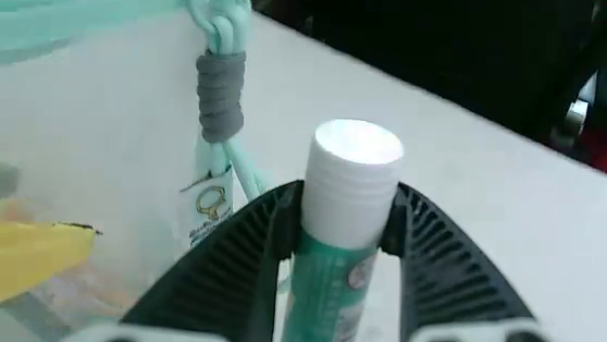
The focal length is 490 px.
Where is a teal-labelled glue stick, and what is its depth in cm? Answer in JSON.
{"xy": [354, 165], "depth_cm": 11.4}
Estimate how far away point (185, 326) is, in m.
0.082
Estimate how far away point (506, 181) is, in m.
0.445
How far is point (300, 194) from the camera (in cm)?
13.1
